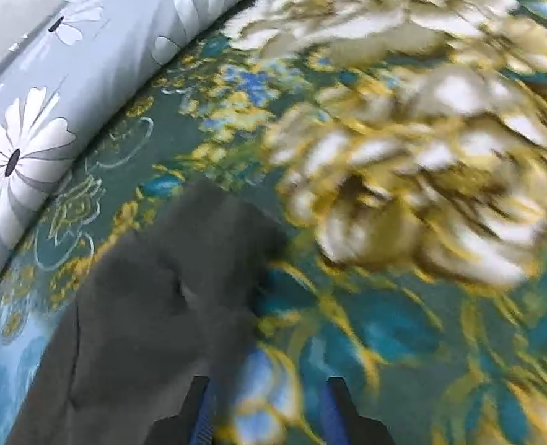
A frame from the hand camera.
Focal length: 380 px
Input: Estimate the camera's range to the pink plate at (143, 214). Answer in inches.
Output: Not in this picture.
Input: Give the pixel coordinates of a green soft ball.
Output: Green soft ball not found.
Input: nearer the camera? the pale blue daisy-print quilt at (21, 172) or point (481, 397)
Output: Point (481, 397).
Input: Please tell me the depth of point (95, 144) as seen from the camera. Answer in inches.
Output: 15.1in.
Input: Where in the image can you see the teal floral blanket?
Output: (475, 172)
